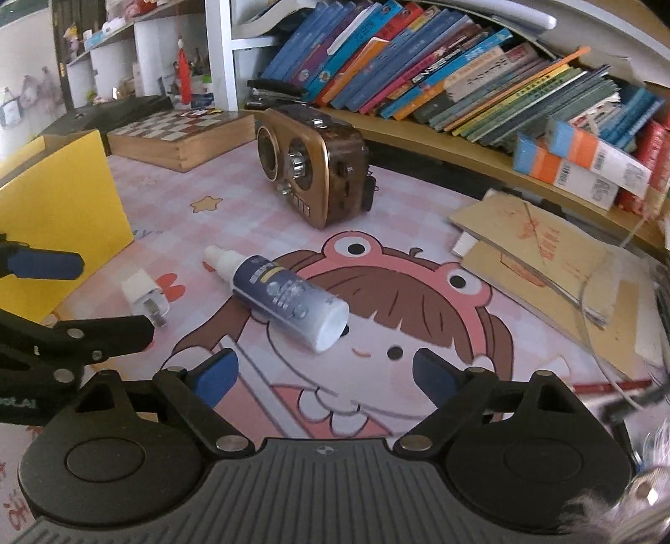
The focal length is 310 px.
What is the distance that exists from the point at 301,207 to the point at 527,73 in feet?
1.106

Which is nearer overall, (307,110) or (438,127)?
(307,110)

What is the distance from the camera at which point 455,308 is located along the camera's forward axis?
0.209 m

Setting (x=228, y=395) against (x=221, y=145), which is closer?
(x=228, y=395)

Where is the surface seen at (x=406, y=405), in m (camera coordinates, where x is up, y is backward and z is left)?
(-0.070, -0.159, -0.046)

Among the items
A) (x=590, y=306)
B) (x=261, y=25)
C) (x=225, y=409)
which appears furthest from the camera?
(x=261, y=25)

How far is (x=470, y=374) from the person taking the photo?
0.087 meters

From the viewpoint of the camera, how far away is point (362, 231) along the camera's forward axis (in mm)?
274

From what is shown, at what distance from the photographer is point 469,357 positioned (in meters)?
0.179

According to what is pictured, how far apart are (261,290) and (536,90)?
399 mm

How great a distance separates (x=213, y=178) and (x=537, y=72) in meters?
0.436

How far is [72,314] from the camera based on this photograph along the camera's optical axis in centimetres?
19.8

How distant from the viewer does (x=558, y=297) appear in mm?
206

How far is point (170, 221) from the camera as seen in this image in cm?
29.1

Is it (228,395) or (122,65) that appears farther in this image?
(122,65)

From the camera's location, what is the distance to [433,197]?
324mm

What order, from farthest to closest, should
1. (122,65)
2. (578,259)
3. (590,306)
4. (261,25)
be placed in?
(122,65) → (261,25) → (578,259) → (590,306)

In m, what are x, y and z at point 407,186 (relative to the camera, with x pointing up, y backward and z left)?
(0.107, -0.342, -0.096)

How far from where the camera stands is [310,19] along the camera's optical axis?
0.367 metres

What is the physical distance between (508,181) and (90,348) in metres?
0.407

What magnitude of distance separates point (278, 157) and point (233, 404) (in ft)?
0.707

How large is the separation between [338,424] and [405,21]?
1.526 feet

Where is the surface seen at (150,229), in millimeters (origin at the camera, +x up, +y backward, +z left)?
(49, -281, 176)
